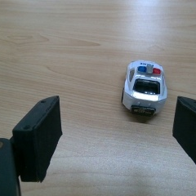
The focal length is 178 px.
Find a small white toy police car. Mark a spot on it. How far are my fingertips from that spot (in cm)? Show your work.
Where the fingertips would meet: at (115, 108), depth ~ 11.2 cm
Small white toy police car: at (144, 89), depth ~ 16.3 cm
Ahead = object depth - fingertip depth = 16.3 - 11.2 = 5.1 cm
Right of the fingertips ~ 3.1 cm
Down from the fingertips ~ -1.4 cm
Total distance = sqrt(ahead**2 + right**2 + down**2) = sqrt(5.1**2 + 3.1**2 + (-1.4)**2) = 6.1 cm
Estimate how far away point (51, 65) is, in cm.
21.9
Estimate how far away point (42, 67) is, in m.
0.217
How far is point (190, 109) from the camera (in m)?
0.084
